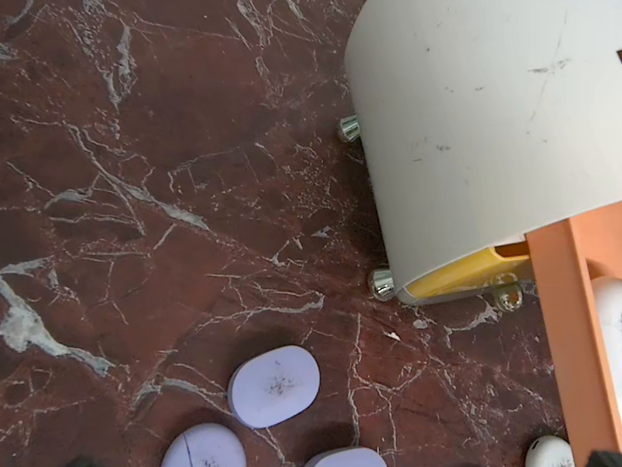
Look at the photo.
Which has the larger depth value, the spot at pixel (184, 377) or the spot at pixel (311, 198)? That would be the spot at pixel (311, 198).
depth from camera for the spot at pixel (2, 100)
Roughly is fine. That's 343 mm.
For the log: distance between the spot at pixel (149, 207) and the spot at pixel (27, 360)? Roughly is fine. Roughly 111 mm in a straight line.
